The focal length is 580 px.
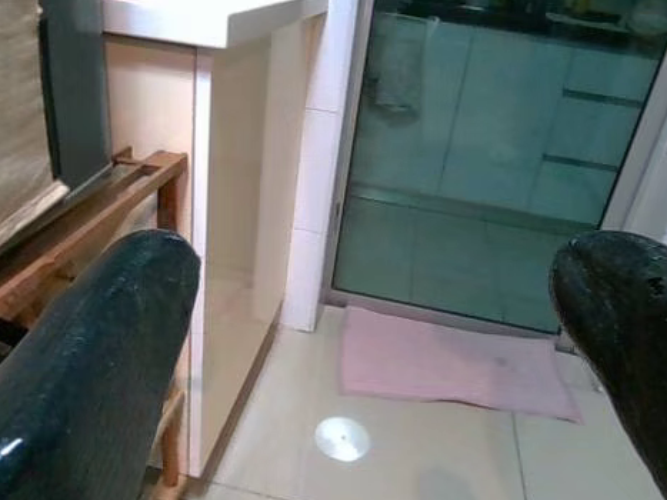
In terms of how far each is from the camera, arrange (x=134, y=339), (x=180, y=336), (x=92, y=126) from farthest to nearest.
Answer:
(x=92, y=126), (x=180, y=336), (x=134, y=339)

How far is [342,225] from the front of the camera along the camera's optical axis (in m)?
1.408

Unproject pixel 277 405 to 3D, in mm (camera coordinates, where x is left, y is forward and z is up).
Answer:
(112, 1183, -309)

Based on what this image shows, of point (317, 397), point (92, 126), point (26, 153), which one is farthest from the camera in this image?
point (317, 397)

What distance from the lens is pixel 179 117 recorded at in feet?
2.088

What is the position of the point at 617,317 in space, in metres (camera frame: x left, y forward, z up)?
(-0.041, 0.085, -0.010)

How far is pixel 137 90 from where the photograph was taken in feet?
2.054

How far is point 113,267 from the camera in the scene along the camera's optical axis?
0.261 ft

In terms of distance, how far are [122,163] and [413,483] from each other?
2.535 ft

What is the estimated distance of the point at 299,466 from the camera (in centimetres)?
106.5

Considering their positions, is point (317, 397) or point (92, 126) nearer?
point (92, 126)

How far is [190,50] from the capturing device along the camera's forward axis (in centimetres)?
60.0

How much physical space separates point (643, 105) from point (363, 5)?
0.620 meters

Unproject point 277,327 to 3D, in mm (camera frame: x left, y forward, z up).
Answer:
(130, 1371, -180)

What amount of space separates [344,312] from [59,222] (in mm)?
1041

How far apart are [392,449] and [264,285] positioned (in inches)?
15.51

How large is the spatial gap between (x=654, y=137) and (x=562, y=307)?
126.8 centimetres

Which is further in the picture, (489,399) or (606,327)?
(489,399)

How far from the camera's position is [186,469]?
0.904m

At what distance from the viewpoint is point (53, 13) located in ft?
1.323

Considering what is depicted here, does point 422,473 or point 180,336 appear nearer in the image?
point 180,336

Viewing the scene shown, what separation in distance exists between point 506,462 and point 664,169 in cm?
65.6

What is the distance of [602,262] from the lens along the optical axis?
0.295ft
